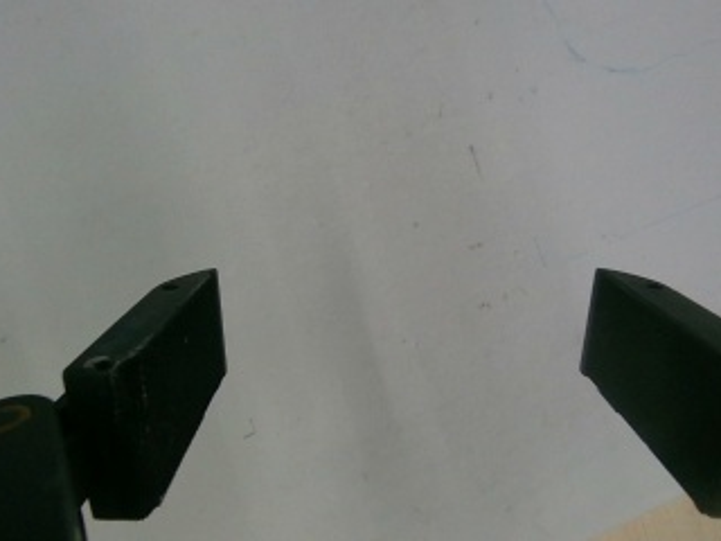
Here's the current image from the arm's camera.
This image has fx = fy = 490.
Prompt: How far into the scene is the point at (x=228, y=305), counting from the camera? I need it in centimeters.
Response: 21.0 cm.

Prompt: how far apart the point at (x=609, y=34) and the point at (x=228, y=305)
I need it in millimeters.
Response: 220 mm.

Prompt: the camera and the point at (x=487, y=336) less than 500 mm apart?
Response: Yep.

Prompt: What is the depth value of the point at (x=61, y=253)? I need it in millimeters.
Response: 204 mm.

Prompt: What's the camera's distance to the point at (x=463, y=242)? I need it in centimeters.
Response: 22.2 cm.

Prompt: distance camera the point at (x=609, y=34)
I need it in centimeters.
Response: 23.5 cm.

